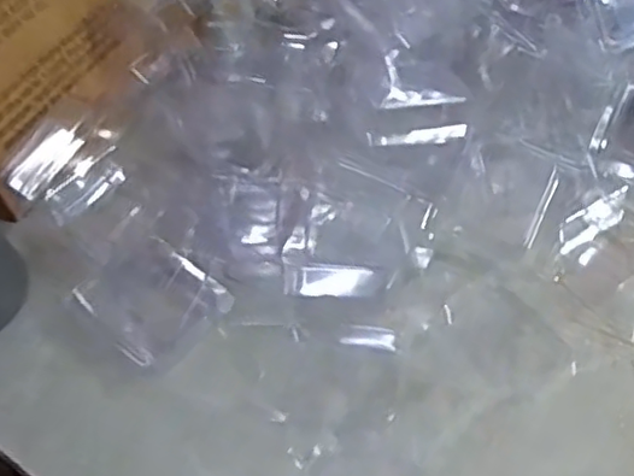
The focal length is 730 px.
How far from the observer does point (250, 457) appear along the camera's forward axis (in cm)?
44.4

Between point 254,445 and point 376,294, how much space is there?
12.2cm

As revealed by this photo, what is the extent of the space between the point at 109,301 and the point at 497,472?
10.70 inches

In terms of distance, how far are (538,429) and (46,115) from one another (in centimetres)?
41.8

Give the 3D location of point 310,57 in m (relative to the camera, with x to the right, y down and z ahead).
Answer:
(-0.004, -0.139, 0.563)

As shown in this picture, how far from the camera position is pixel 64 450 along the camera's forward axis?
46.9cm

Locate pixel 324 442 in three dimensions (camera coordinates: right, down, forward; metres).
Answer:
(0.006, 0.120, 0.442)

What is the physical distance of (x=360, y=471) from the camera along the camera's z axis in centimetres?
42.8

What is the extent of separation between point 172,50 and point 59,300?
21.6 cm

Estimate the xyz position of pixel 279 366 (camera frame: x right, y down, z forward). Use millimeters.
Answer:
(-22, 81, 475)

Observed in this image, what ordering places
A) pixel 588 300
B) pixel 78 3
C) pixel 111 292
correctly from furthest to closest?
1. pixel 78 3
2. pixel 111 292
3. pixel 588 300

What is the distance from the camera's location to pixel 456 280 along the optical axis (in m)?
0.494

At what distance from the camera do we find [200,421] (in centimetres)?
46.6

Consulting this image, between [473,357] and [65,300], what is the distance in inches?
10.96

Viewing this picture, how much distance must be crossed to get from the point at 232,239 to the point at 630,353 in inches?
11.06

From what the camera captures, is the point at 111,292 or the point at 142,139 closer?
the point at 111,292

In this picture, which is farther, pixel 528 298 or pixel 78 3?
pixel 78 3

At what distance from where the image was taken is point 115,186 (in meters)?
0.576

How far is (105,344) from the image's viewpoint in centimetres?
50.6

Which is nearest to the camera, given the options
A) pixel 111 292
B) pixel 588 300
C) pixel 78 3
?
pixel 588 300

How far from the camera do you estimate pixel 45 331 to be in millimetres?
526

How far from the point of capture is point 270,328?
1.610 ft
